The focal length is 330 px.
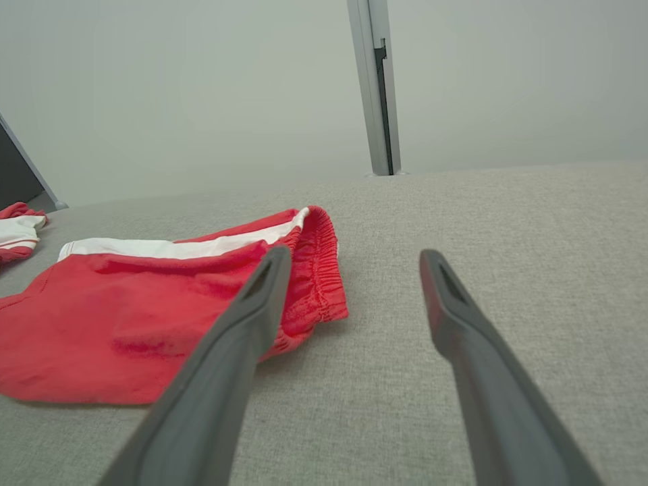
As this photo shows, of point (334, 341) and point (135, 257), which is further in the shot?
point (135, 257)

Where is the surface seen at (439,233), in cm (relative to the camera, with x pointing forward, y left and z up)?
(27.5, -10.0, 0.8)

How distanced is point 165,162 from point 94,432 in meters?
0.766

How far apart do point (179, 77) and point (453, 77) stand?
0.553m

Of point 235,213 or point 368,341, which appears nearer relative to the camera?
point 368,341

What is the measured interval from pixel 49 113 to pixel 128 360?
93.8 cm

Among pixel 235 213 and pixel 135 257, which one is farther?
pixel 235 213

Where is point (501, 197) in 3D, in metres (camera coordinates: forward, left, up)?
(0.309, -0.176, 0.046)

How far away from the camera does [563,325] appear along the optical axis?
0.180m

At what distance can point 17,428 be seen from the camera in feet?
0.716

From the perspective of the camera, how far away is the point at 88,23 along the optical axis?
0.699 m

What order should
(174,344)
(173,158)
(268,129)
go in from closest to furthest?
(174,344)
(268,129)
(173,158)

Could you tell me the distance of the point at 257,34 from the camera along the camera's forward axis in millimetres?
617

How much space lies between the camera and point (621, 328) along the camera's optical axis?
0.554ft

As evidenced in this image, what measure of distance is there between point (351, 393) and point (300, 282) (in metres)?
0.072

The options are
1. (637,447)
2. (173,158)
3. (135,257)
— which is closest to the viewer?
(637,447)

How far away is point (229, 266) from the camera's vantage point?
0.256m

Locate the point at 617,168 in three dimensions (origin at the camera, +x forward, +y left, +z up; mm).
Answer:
(322, -322, 82)

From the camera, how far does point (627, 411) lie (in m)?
0.137

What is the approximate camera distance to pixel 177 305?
0.244 m

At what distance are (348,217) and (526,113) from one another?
464 mm

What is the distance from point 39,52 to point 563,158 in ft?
3.753

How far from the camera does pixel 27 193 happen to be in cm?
192.0
